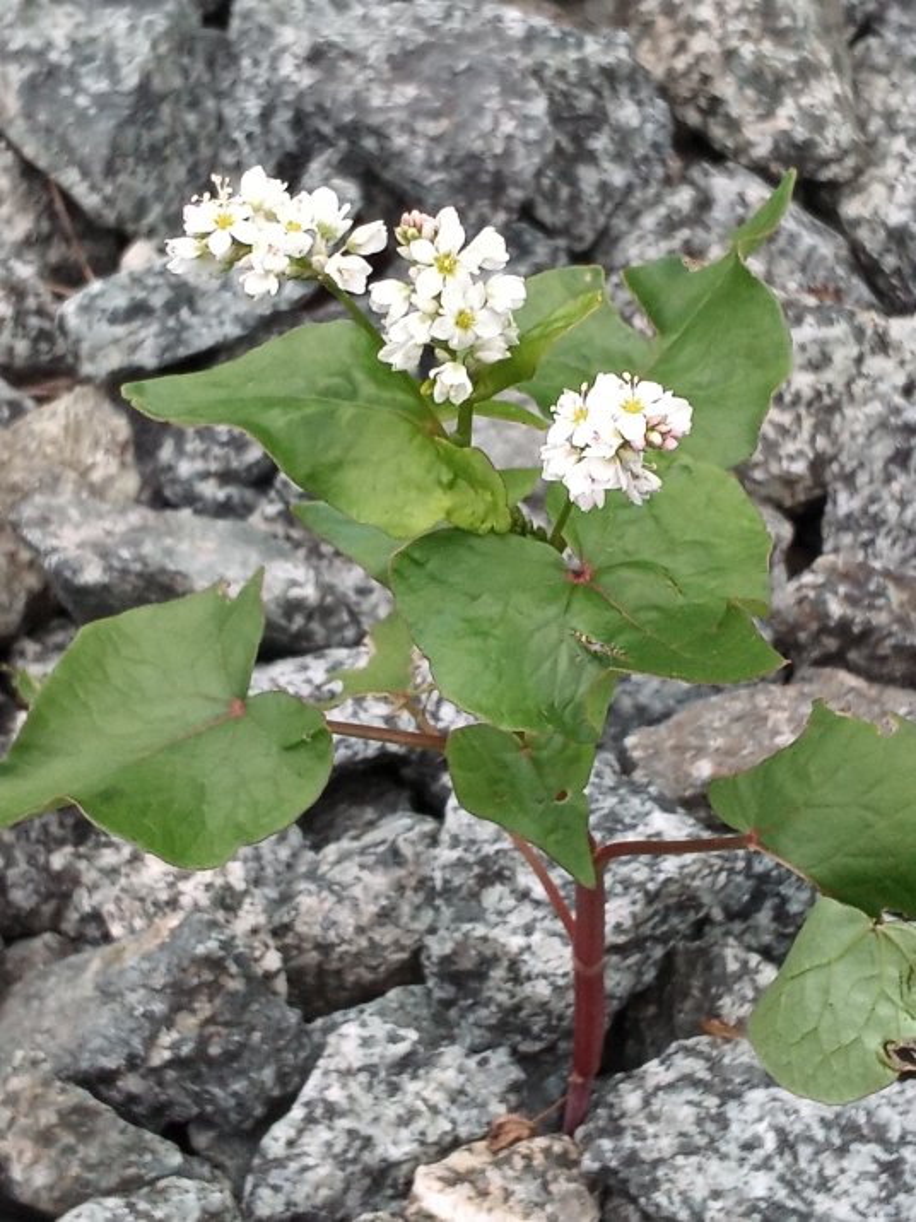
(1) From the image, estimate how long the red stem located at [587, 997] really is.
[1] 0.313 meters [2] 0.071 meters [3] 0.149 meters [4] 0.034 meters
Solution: [4]
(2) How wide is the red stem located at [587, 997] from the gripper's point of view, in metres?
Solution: 0.003 meters.
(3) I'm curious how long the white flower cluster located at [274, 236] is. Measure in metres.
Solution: 0.022 meters.
